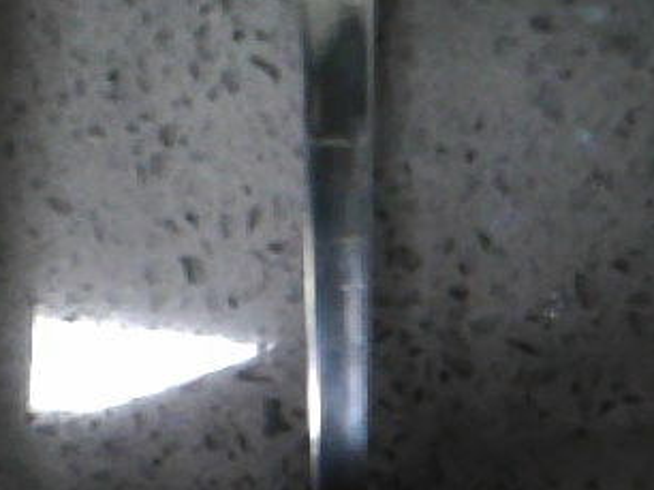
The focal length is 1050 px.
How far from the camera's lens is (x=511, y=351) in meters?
0.122

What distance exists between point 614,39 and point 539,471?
0.164 ft

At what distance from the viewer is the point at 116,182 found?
0.123m

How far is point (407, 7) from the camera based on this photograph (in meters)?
0.119

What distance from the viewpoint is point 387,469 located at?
0.408ft

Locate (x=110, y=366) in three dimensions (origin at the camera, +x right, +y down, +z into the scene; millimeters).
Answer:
(-26, 15, 125)

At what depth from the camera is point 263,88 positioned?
12.1 cm

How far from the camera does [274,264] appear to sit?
0.123 m

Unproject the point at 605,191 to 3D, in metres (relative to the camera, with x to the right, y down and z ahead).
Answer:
(0.031, -0.006, 0.119)

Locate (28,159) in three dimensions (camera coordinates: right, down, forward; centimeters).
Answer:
(-3.5, -1.0, 12.4)

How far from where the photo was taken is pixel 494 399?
12.3cm

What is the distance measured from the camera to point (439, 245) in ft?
0.398

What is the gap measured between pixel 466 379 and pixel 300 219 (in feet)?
0.089

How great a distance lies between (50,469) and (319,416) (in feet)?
0.111

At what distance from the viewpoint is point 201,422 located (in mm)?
125

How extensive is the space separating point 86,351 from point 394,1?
5.4 centimetres

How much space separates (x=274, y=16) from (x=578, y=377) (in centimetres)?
5.4
